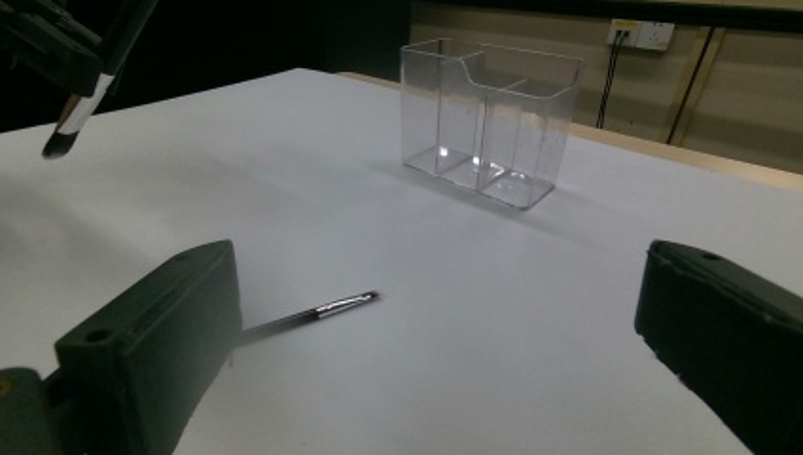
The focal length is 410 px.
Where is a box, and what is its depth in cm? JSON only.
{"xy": [487, 118], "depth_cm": 29.1}
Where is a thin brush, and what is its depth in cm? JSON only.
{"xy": [317, 313], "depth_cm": 22.0}
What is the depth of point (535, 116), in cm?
26.8
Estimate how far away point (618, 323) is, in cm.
21.5
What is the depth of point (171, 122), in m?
0.466
